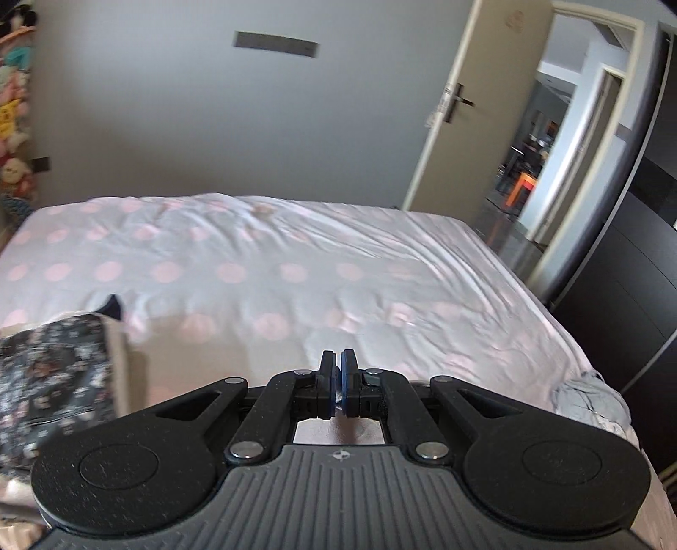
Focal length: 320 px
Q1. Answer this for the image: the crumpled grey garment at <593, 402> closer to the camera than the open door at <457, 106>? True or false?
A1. True

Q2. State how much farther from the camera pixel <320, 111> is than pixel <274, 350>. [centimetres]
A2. Roughly 97cm

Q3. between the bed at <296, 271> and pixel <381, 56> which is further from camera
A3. Pixel <381, 56>

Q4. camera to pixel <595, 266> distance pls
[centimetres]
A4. Roughly 147cm

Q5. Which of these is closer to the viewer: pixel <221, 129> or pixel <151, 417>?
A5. Pixel <151, 417>

